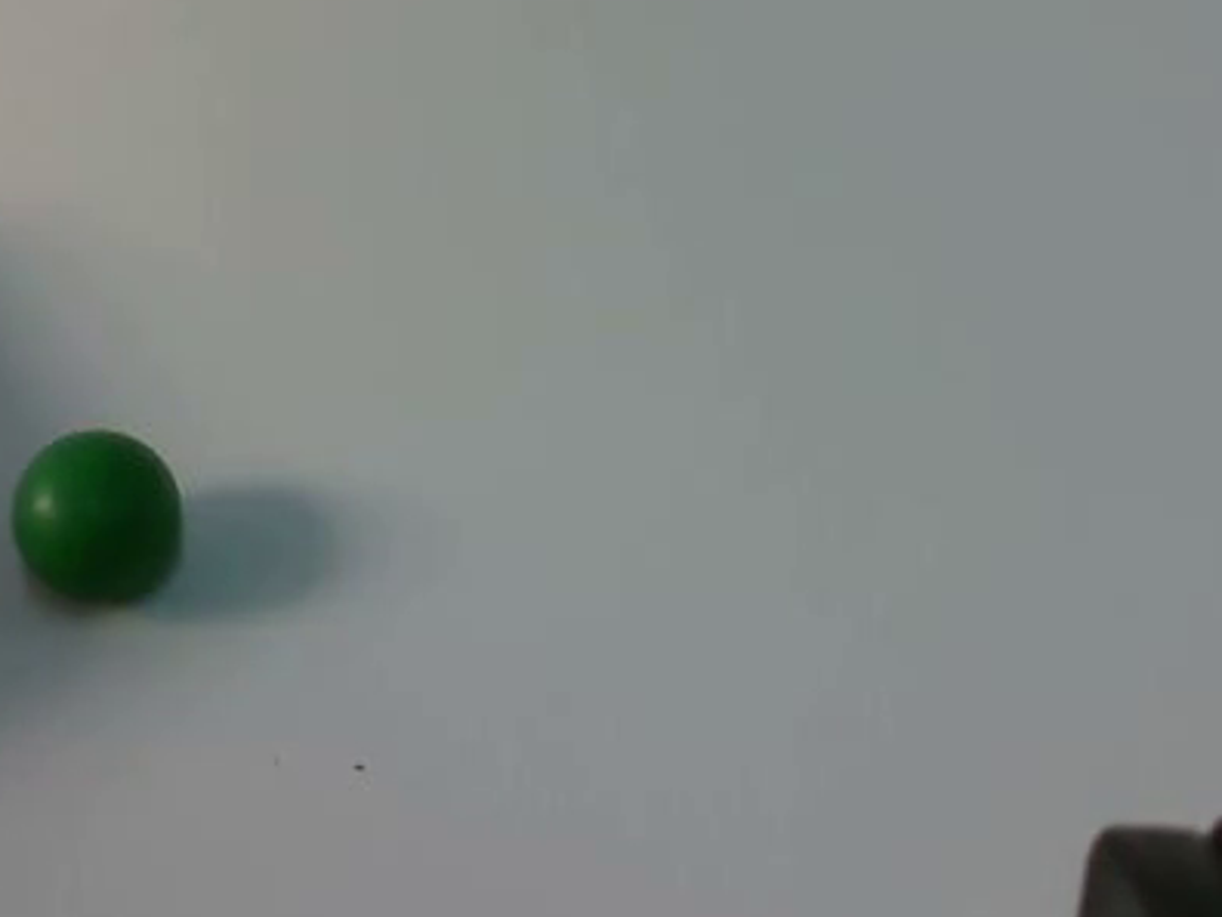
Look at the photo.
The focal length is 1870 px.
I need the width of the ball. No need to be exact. around 0.04 m
